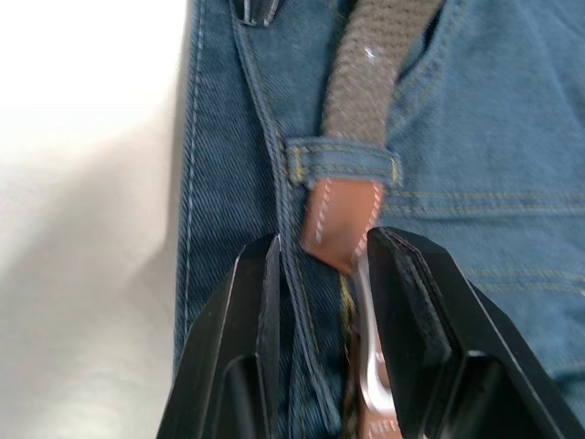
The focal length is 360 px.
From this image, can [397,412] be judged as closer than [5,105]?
Yes

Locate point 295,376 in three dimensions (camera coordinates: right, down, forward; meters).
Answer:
(0.000, 0.045, 0.099)

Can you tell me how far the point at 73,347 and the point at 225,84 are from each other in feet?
0.276

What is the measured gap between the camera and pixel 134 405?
0.095 metres

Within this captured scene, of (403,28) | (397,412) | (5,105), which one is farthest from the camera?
(403,28)

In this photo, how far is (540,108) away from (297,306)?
0.553 feet

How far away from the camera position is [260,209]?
0.344 feet

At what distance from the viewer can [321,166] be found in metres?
0.106

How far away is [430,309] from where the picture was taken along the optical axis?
0.062m

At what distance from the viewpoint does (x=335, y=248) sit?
10.5 centimetres

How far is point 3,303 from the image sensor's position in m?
0.088

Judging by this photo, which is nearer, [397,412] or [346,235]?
[397,412]

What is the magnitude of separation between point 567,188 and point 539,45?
79 millimetres

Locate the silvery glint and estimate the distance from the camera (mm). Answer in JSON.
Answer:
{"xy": [369, 385], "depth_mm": 90}

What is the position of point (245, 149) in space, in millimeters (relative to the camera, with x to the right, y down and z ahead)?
(-14, -19, 106)

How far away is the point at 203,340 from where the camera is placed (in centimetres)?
6.2

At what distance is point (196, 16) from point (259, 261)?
0.083 m

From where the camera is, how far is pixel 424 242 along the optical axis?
0.079 m
